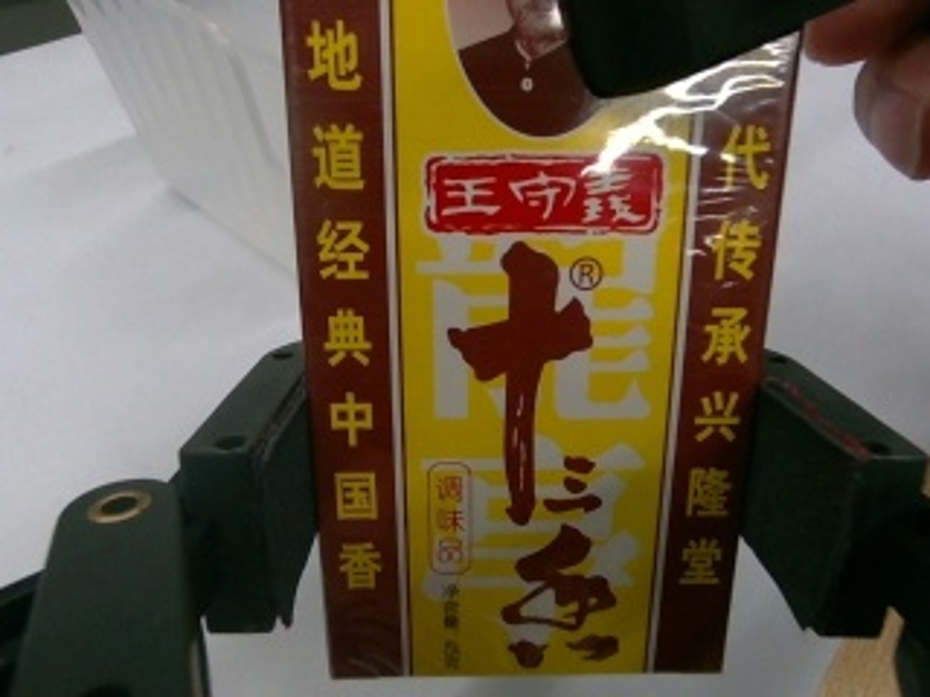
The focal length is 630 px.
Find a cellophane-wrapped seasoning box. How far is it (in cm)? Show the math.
Pixel: (536, 222)
Endpoints: (306, 338), (762, 338)
Span in the image = 762 - 306 = 456 px
Physical span ≈ 5.3 cm
Depth = focal length · physical span / span in the image = 630 · 5.3 / 456 = 7.3 cm
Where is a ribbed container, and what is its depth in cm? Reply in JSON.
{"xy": [190, 50], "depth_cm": 17.1}
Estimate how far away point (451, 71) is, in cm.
6.6
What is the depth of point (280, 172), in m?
0.179
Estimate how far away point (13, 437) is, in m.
0.185
